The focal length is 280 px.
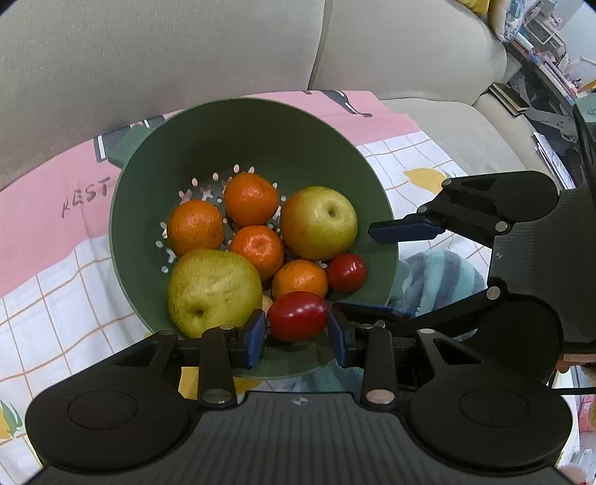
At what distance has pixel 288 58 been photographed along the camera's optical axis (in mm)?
306

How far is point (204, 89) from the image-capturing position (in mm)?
272

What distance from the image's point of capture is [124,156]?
139 millimetres

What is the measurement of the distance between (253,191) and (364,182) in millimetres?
89

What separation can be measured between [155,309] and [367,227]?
16.8cm

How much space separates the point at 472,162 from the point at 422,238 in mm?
399

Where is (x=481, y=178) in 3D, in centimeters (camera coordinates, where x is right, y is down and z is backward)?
(11.4, -4.3, -14.7)

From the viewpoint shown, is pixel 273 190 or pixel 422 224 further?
pixel 273 190

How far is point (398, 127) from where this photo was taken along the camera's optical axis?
14.33 inches

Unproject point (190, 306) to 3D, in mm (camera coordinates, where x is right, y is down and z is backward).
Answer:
(-60, 32, -142)

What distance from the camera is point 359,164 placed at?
0.710ft

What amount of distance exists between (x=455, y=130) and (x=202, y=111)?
1.769ft

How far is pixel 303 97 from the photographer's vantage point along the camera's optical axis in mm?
340

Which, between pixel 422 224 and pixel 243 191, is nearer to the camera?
pixel 422 224

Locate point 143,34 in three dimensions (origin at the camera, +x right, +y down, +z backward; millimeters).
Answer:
(-153, -207, -180)

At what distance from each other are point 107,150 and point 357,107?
33.0cm

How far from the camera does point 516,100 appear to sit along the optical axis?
2.327 feet

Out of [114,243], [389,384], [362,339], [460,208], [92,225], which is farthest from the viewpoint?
[92,225]

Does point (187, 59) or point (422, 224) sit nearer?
point (422, 224)

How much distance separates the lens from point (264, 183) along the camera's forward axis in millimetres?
220

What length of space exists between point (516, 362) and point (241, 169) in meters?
0.248

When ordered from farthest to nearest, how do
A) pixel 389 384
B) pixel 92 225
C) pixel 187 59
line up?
1. pixel 187 59
2. pixel 92 225
3. pixel 389 384

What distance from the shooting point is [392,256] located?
0.199 meters
